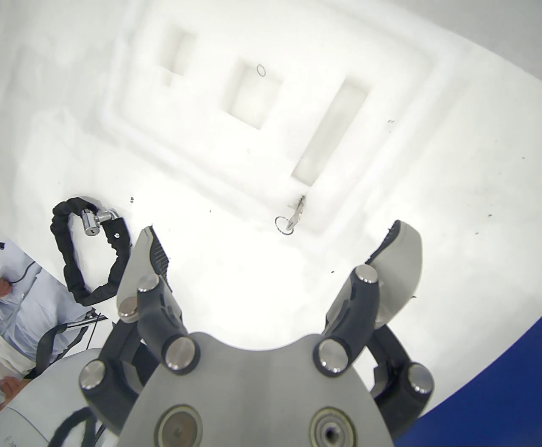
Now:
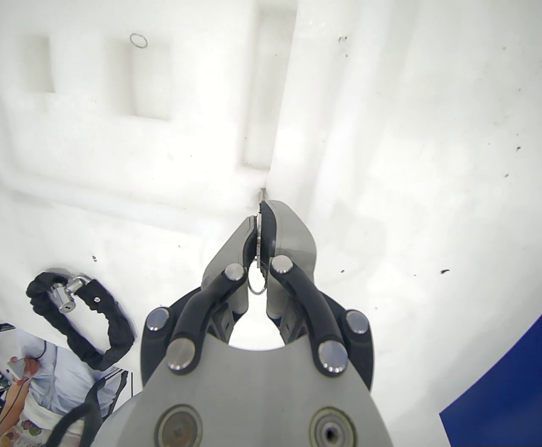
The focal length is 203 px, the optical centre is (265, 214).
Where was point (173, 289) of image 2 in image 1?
[187, 247]
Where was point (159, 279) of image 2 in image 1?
[179, 234]
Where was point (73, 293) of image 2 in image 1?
[99, 222]
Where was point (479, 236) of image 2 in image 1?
[448, 278]
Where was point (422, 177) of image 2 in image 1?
[414, 215]
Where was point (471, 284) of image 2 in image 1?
[433, 318]
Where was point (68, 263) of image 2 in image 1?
[105, 196]
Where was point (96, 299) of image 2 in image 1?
[116, 234]
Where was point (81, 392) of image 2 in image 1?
[40, 330]
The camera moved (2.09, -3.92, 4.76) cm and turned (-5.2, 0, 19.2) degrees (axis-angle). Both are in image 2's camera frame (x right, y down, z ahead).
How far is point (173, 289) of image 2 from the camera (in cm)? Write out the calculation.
Match in image 1: (187, 247)
Lens distortion: small
Corrected for the turn = (187, 247) rotated by (5.2, 0, -19.2) degrees = (200, 252)
Disparity in y = 252 - 289 = -37 px
Pixels from centre = 252 - 214 = 38 px
Depth = (focal length * move down - pixels from centre * move ahead) / disparity = (203 * (-3.92) - 38 * 4.76) / (-37) = (-795.76 - 180.88) / (-37) = -976.64 / (-37) = 26.4 cm
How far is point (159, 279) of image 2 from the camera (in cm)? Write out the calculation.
Match in image 1: (179, 234)
Lens distortion: small
Corrected for the turn = (179, 234) rotated by (5.2, 0, -19.2) degrees = (188, 243)
Disparity in y = 243 - 279 = -36 px
Pixels from centre = 243 - 214 = 29 px
Depth = (focal length * move down - pixels from centre * move ahead) / disparity = (203 * (-3.92) - 29 * 4.76) / (-36) = (-795.76 - 138.04) / (-36) = -933.8 / (-36) = 25.9 cm
